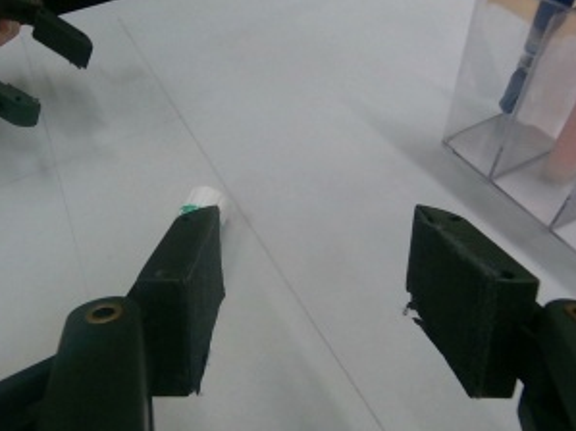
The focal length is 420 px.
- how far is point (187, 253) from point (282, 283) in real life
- 13.2 cm
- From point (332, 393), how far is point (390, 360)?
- 2.9 cm
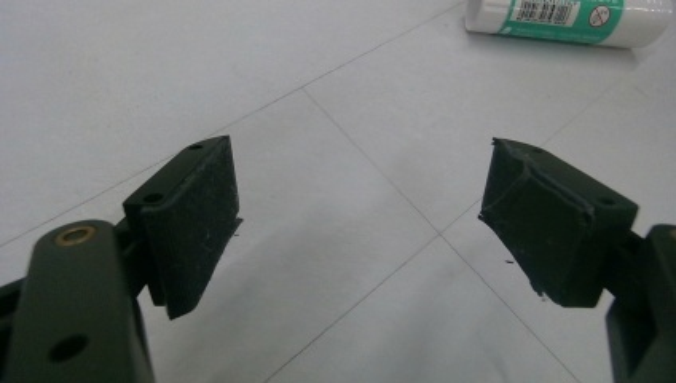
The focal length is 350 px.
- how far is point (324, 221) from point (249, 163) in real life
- 4.0 cm
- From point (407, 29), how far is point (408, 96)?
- 4.9 cm
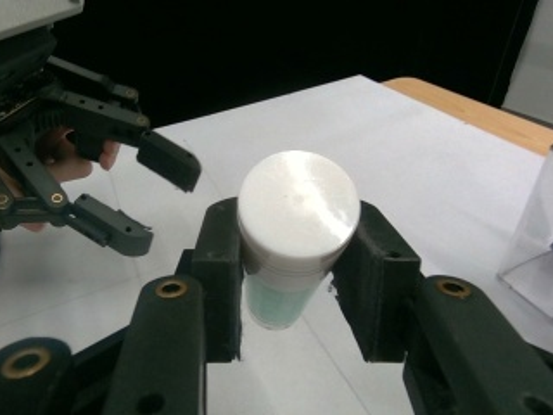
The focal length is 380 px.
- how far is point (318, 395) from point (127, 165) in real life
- 31.7 cm
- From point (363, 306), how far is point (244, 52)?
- 103.0 cm
